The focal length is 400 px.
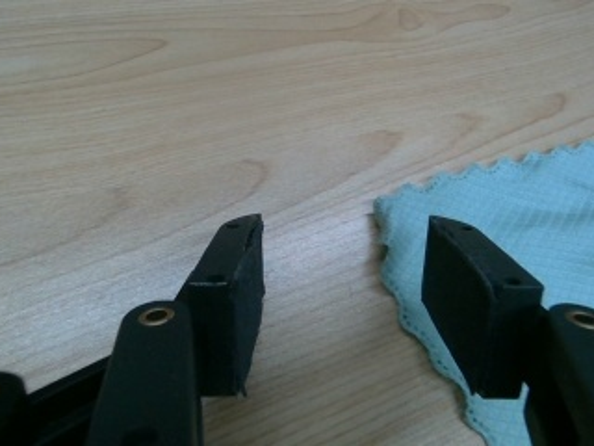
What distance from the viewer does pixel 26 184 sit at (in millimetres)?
116

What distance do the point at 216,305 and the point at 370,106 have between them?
0.107 meters

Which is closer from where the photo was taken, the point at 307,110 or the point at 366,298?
the point at 366,298

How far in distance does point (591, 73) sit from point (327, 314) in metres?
0.171

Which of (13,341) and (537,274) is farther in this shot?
(537,274)

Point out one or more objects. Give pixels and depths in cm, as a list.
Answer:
- cloth (580, 214): 13.9 cm

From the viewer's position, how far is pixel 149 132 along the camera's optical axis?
130 mm

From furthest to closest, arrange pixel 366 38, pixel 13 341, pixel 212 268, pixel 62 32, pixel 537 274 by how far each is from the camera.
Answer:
pixel 366 38 → pixel 62 32 → pixel 537 274 → pixel 13 341 → pixel 212 268

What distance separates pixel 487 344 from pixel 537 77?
0.498 feet

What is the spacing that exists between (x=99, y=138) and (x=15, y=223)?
35 millimetres

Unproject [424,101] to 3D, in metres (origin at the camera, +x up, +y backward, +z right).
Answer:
(0.047, -0.155, 0.049)

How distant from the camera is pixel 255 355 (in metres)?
0.103

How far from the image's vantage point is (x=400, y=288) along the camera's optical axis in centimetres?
11.5

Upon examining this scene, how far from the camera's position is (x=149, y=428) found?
4.7 centimetres

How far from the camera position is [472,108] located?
157 mm

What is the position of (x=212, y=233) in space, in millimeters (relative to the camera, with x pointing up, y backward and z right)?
(-3, -117, -24)

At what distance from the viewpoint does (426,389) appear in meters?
0.104

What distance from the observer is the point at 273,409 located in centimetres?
9.7
